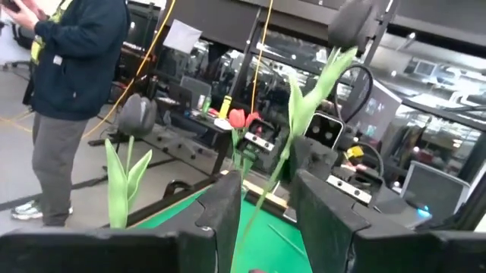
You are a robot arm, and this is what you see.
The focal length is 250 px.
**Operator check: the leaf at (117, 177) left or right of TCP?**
Left, no doubt.

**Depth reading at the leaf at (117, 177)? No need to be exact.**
Depth: 9 in.

